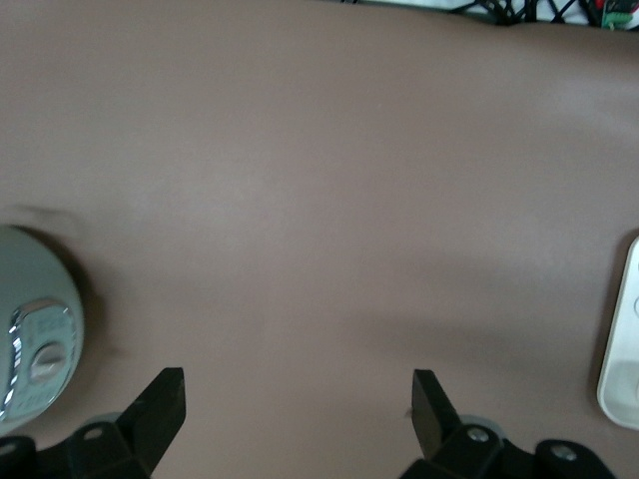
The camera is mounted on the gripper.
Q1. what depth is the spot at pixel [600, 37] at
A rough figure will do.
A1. 431 millimetres

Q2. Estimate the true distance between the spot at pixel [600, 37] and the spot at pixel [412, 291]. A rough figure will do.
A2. 355 millimetres

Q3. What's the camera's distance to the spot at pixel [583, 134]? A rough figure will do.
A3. 433 millimetres

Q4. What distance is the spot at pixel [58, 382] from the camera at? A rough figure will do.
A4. 419 millimetres

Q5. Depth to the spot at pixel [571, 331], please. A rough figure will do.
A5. 436 millimetres

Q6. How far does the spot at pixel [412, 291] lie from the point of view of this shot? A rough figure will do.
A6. 449 millimetres

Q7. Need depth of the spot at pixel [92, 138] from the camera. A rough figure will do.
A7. 476 millimetres

